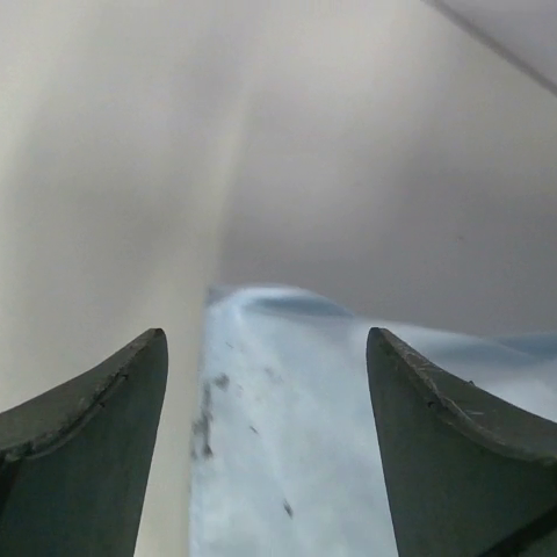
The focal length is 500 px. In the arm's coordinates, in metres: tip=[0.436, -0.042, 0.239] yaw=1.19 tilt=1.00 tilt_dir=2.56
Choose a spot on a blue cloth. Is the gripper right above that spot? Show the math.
Blue cloth: at (287, 499)
Going straight down, the gripper lands at: (179, 330)
Error right in the image ≈ 0.079 m
Error up in the image ≈ -0.126 m
Image right, in the arm's axes = (cos(yaw), sin(yaw)) = (cos(1.19), sin(1.19)) = (0.372, 0.928)
Image up, in the arm's axes = (-sin(yaw), cos(yaw)) = (-0.928, 0.372)
Move = error right × image right + error up × image up = 0.079 × (0.372, 0.928) + (-0.126) × (-0.928, 0.372) = (0.146, 0.026) m
New position = tip + move = (0.436, -0.042) + (0.146, 0.026) = (0.582, -0.016) m
Distance to move = √(0.146² + 0.026²) = 0.148 m
Lined up (within 0.02 m)? 0.148 ≥ 0.02, so no
